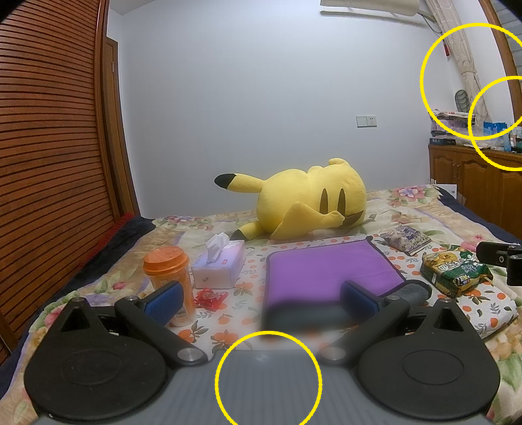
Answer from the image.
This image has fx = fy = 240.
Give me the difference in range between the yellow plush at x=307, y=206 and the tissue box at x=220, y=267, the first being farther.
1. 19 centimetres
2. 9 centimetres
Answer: 1.
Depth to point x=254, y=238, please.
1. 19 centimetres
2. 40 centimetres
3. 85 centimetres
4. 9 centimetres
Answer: 3.
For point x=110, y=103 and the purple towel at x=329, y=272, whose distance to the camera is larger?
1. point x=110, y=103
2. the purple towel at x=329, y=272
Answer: 1.
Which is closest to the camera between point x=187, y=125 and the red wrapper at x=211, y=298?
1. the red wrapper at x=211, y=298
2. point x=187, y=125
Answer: 1.
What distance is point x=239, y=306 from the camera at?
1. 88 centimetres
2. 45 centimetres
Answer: 2.
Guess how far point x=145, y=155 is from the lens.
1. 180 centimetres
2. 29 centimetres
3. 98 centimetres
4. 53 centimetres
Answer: 1.
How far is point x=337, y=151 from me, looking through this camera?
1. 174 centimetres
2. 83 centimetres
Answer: 1.
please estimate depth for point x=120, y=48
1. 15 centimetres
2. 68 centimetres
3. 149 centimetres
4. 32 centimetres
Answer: 3.
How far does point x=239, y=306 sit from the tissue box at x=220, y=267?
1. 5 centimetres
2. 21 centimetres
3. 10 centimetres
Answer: 3.
